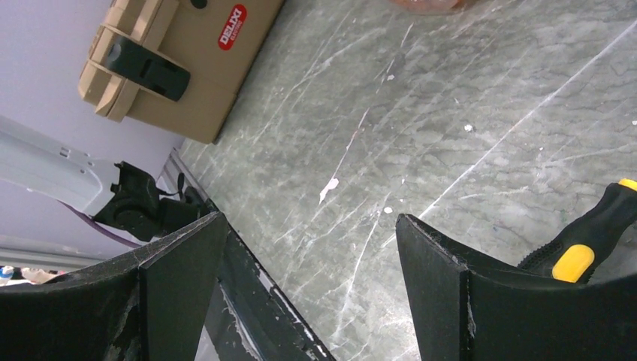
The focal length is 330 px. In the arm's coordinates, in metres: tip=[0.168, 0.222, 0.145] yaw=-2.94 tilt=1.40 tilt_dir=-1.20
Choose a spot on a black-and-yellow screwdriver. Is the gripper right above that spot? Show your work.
Black-and-yellow screwdriver: pixel (567, 259)
Going straight down, the gripper lands at: (449, 265)
Gap right in the image ≈ 0.075 m
Gap up in the image ≈ -0.012 m
Image right, in the arm's axes = (cos(yaw), sin(yaw)) = (cos(-2.94), sin(-2.94)) = (-0.980, -0.200)
Image up, in the arm's axes = (-sin(yaw), cos(yaw)) = (0.200, -0.980)
Move = gap right × image right + gap up × image up = 0.075 × (-0.980, -0.200) + (-0.012) × (0.200, -0.980) = (-0.076, -0.003) m
Goal = tip + move = (0.168, 0.222) + (-0.076, -0.003) = (0.092, 0.219) m
Length of the move = √((-0.076)² + (-0.003)²) = 0.076 m
Lined up (within 0.02 m)? 0.076 ≥ 0.02, so no
